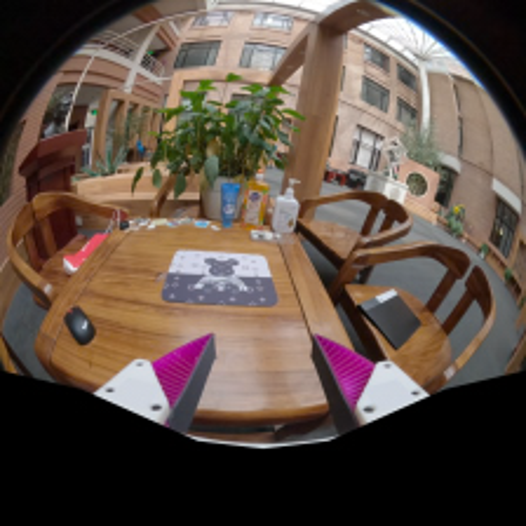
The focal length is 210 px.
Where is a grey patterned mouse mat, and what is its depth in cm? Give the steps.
Location: (221, 280)
Edges: (168, 276), (271, 280)
Size in pixels = sqrt((271 - 168)^2 + (280 - 276)^2) = 103 px
Physical size ≈ 25.0 cm
Depth = focal length * physical size / size in pixels = 210 * 25.0 / 103 = 51.0 cm
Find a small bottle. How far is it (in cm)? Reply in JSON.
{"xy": [285, 214], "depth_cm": 72.0}
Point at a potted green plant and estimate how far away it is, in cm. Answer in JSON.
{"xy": [219, 130], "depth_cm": 91.3}
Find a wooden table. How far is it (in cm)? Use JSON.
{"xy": [224, 341], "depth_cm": 33.3}
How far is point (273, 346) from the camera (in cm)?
34.1
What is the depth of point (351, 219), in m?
3.360
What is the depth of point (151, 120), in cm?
512.8
